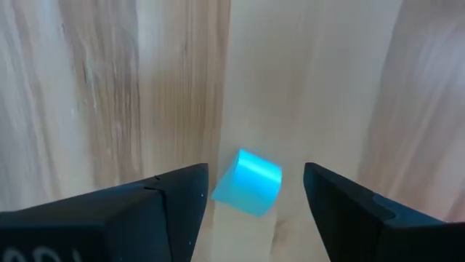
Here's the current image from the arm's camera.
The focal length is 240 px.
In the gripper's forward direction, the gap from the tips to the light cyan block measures 0.016 m.
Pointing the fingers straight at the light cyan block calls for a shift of 0.003 m left and 0.015 m down.
